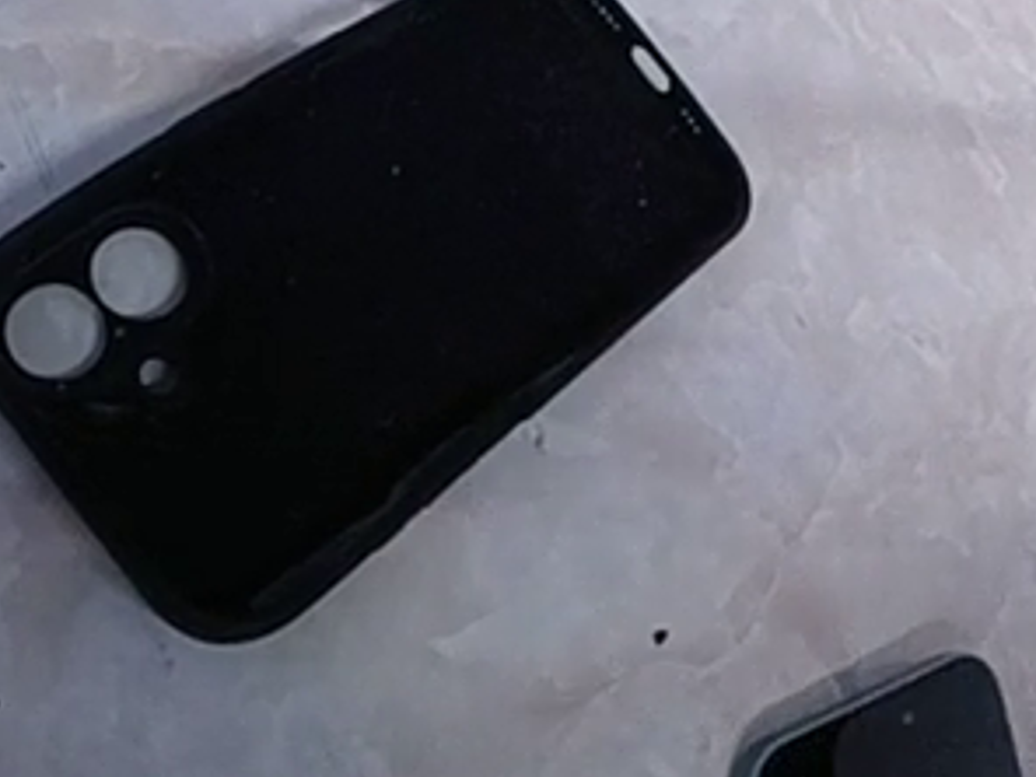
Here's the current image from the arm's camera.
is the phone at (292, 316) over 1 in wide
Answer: yes
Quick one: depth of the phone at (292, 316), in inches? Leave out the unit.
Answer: 8.2
